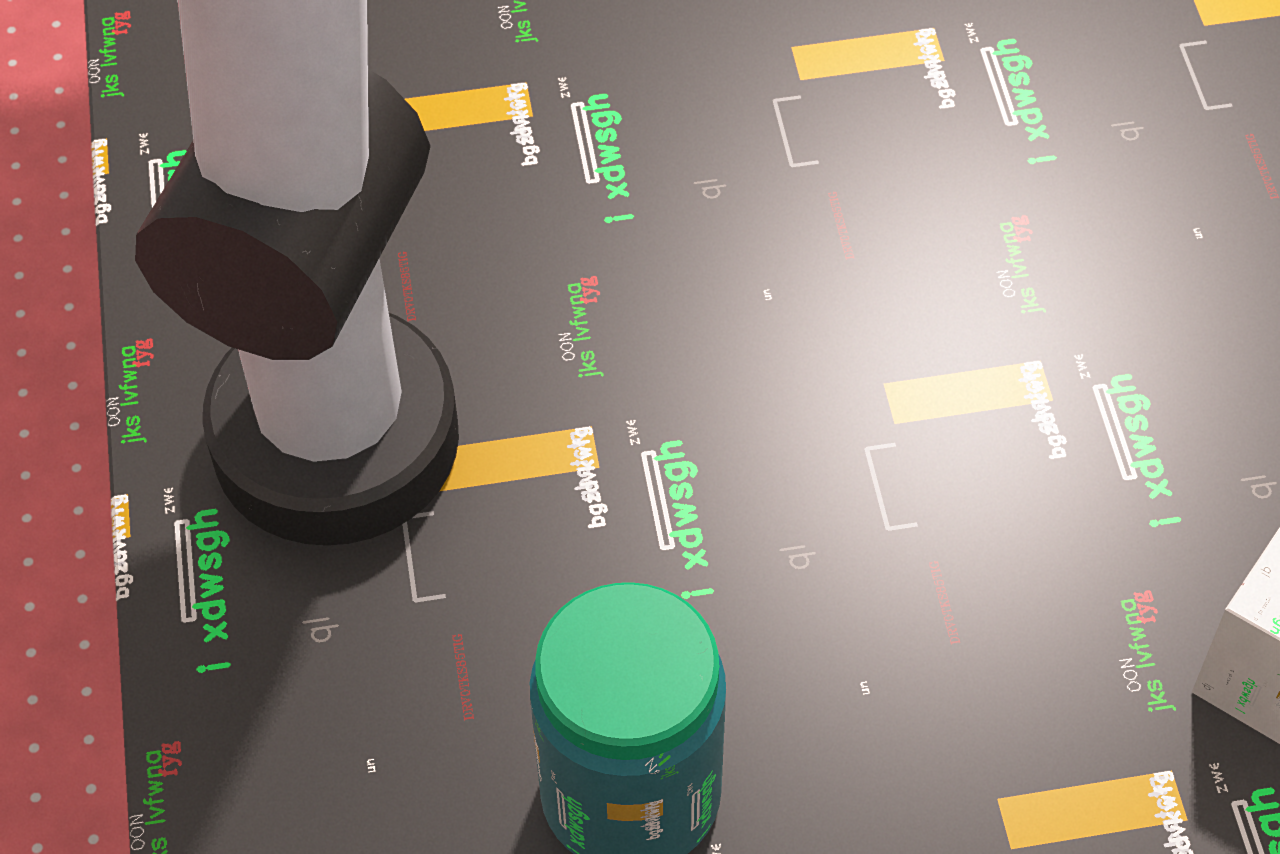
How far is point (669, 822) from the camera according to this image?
0.880 meters

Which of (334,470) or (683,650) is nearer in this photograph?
(683,650)

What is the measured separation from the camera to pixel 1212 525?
1001 mm

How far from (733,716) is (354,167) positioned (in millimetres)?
274

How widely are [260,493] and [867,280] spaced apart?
293mm

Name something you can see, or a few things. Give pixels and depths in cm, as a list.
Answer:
- jar [628, 722]: 82.8 cm

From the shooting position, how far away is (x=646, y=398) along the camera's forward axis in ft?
3.410

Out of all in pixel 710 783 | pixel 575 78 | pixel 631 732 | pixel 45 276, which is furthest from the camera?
pixel 45 276

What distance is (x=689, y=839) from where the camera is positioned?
2.971ft

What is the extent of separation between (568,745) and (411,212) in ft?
1.122

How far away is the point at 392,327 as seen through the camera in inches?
40.10

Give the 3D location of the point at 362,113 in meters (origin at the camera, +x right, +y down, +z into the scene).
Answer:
(-0.097, -0.110, 0.832)

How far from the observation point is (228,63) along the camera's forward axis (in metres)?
0.776

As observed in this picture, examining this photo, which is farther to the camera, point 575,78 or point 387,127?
point 575,78

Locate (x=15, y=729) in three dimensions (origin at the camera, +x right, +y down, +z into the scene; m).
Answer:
(-0.512, 0.248, 1.941)

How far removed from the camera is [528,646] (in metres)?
0.973

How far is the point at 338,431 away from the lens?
3.166 feet

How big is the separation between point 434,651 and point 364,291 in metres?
0.158
